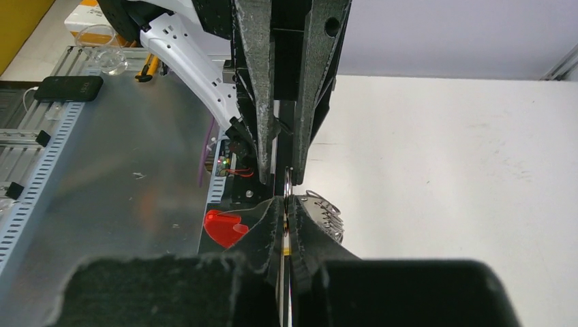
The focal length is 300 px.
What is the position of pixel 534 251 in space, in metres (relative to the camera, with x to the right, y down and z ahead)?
(0.435, 0.153, 0.518)

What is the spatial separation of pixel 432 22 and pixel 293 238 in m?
0.741

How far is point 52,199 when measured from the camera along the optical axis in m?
0.570

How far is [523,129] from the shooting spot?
0.649m

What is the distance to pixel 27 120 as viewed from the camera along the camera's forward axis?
26.09 inches

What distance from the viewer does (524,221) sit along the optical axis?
0.545 meters

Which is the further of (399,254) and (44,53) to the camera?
(44,53)

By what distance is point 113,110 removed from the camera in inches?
26.65

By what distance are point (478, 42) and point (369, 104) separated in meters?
0.307

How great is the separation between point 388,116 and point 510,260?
35.8cm

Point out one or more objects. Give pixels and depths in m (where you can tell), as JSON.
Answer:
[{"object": "metal shelf", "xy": [123, 177], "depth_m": 0.591}, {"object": "phone", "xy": [69, 88], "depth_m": 0.697}, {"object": "silver ring", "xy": [287, 178]}]

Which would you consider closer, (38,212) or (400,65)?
(38,212)

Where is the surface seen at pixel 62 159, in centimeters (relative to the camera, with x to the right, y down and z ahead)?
(-47.9, -1.5, 61.4)

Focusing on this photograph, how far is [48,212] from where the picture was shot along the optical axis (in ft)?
1.828

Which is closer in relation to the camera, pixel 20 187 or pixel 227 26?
pixel 227 26

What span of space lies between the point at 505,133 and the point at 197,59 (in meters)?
0.655

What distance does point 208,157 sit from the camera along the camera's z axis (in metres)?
0.612

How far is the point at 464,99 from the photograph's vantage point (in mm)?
693
